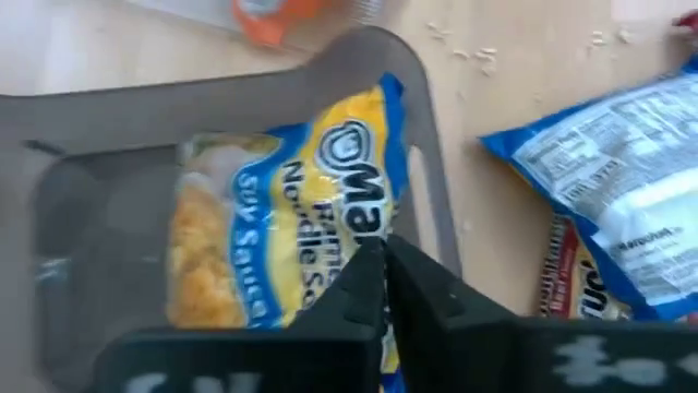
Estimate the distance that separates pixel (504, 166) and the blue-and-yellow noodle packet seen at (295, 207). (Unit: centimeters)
about 13.8cm
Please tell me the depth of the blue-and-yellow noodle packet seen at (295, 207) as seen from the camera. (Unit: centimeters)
about 12.6cm
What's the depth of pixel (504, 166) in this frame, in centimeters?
about 20.5cm
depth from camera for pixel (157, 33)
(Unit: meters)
about 0.199m
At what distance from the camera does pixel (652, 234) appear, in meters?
about 0.147m
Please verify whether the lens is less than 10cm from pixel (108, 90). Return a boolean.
false
